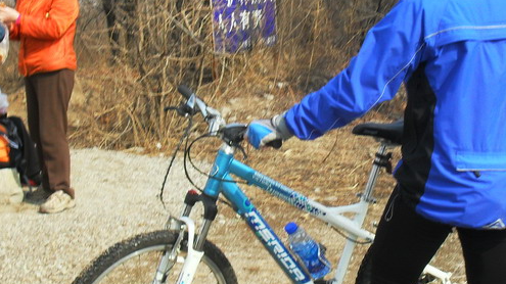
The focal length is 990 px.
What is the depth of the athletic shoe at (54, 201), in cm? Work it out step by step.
Opposite edges: (38, 210), (74, 198)
Real size across the line of sight: about 22.8 cm
Apparent size = sqrt((74 - 38)^2 + (210 - 198)^2) = 38 px
Depth = focal length * real size / apparent size = 990 * 22.8 / 38 = 594.0 cm
